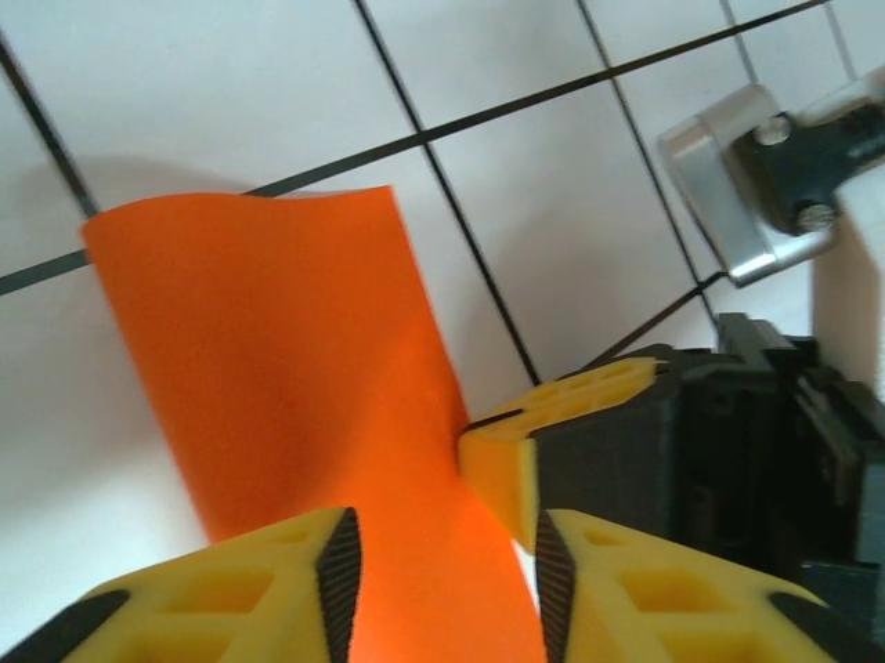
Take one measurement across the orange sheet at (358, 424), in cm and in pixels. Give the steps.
Physical size: about 8.3 cm
Endpoints: (187, 483), (458, 391)
Apparent size = sqrt((458 - 187)^2 + (483 - 391)^2) = 286 px
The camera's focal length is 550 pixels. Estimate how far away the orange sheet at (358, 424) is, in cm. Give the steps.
Depth = focal length * physical size / apparent size = 550 * 8.3 / 286 = 16.0 cm
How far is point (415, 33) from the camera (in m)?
0.186
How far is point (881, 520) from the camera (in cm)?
9.4
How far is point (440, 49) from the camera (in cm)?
19.0
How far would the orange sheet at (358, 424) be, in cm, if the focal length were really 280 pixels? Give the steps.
Depth = focal length * physical size / apparent size = 280 * 8.3 / 286 = 8.1 cm
